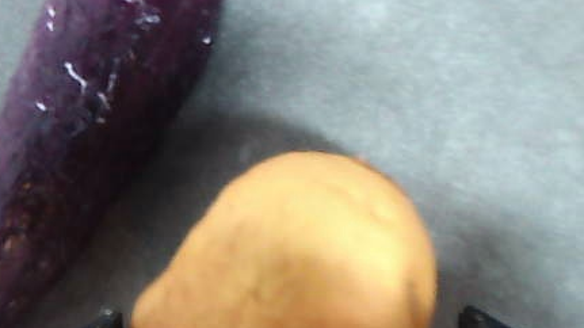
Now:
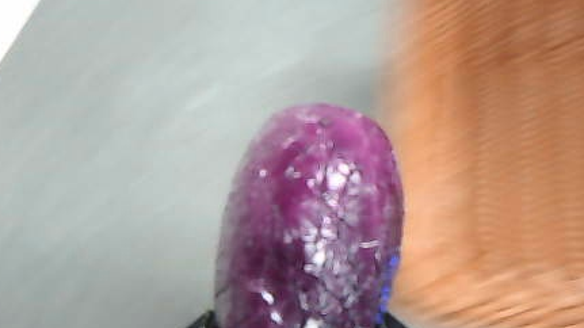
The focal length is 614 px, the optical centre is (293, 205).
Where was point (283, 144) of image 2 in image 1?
moved
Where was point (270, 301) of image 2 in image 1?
moved
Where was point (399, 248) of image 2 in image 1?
moved
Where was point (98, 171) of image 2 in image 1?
out of view
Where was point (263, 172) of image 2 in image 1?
moved
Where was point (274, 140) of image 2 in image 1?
moved
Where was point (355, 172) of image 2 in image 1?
moved
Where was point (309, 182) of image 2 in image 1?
moved
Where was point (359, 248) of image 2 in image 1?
moved
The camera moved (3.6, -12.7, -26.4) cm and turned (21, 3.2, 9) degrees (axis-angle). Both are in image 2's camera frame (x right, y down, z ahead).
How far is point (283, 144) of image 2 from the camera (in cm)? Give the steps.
Match in image 1: it moved, so can't triangulate
Depth ≈ 10.5 cm
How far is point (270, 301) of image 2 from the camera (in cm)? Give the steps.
Match in image 1: it moved, so can't triangulate
Depth ≈ 10.2 cm
